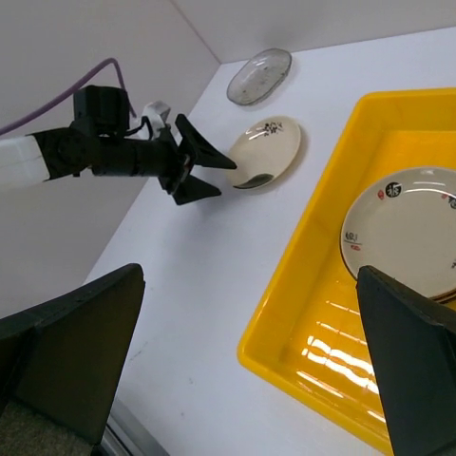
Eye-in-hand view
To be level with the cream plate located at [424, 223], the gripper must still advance 17 centimetres.
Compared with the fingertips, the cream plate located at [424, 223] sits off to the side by 17 centimetres right.
